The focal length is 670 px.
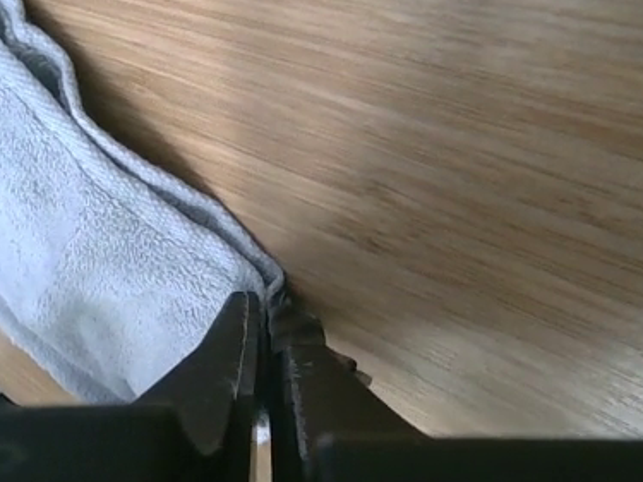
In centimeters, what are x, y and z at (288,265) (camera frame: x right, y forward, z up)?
(-0.7, 14.2, -0.5)

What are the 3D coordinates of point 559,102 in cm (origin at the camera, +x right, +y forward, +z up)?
(3.0, 8.5, 1.7)

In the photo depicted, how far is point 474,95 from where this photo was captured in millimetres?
92

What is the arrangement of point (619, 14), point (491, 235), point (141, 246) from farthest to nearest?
1. point (141, 246)
2. point (491, 235)
3. point (619, 14)

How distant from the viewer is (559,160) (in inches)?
3.54

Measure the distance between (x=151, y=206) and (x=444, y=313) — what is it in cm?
6.8

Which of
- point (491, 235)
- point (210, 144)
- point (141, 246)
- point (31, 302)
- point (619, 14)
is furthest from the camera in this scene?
point (31, 302)

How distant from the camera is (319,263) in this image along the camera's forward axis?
135mm

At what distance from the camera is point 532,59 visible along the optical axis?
0.084m

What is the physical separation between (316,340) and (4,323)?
0.544ft

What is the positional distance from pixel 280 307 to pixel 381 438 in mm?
98

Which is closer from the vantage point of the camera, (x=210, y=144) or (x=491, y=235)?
(x=491, y=235)

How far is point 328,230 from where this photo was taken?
0.128 metres

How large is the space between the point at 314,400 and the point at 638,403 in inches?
2.07

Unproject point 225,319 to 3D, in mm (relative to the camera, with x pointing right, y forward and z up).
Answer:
(-18, 122, -14)

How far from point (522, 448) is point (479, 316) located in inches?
3.27

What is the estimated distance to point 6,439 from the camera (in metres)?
0.033

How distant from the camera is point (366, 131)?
0.353ft

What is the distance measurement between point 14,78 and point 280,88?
0.241ft

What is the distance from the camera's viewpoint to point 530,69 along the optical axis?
0.085 m

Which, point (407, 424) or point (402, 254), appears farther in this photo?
point (402, 254)

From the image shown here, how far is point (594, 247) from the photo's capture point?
0.094 metres

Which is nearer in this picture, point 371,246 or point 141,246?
point 371,246
